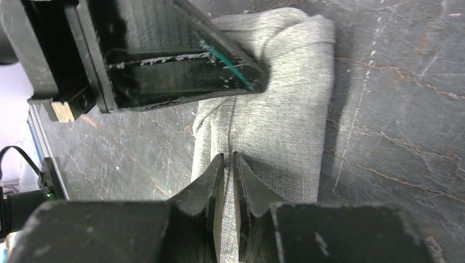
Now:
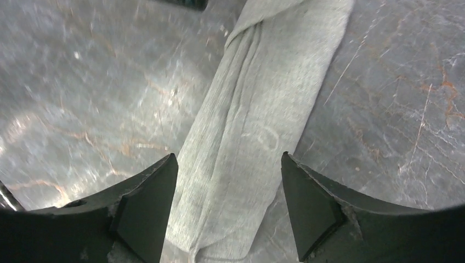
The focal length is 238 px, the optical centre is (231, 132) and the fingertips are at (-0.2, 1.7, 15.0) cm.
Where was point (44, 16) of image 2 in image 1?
[103, 142]
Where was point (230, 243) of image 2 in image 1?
out of view
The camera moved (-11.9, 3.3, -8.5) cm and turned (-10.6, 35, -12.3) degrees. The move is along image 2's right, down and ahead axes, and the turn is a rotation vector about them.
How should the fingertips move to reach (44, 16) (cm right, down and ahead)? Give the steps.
Same point in image 1: (103, 142)
Lens distortion: small
With the camera's turn undone = (103, 142) rotated by (10.6, -35, 12.3) degrees = (-244, 1)
Disparity in x = -244 - 44 = -288 px
Pixels from centre = -244 - 231 = -475 px
Depth = (focal length * move right - pixels from centre * move ahead) / disparity = (238 * (-11.9) - (-475) * (-8.5)) / (-288) = (-2832.2 - 4037.5) / (-288) = -6869.7 / (-288) = 23.9 cm
Right of the camera: about -19.0 cm
Down from the camera: about -11.8 cm
Offset = (right, down, depth) - fingertips = (-19.0, -11.8, 23.9) - (-0.2, 1.7, 15.0) = (-18.8, -13.5, 8.9) cm
Between the fingers? no
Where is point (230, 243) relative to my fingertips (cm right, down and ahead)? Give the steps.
Same point in image 1: out of view, so can't triangulate
Estimated depth: about 20.7 cm
Right of the camera = (x - centre x) * depth / focal length = (230 - 231) * 20.7 / 238 = -0.1 cm
Down from the camera = (y - centre y) * depth / focal length = (243 - 132) * 20.7 / 238 = 9.7 cm
Offset = (right, down, depth) - fingertips = (-0.1, 9.7, 20.7) - (-0.2, 1.7, 15.0) = (0.1, 8.0, 5.7) cm
Between the fingers? no
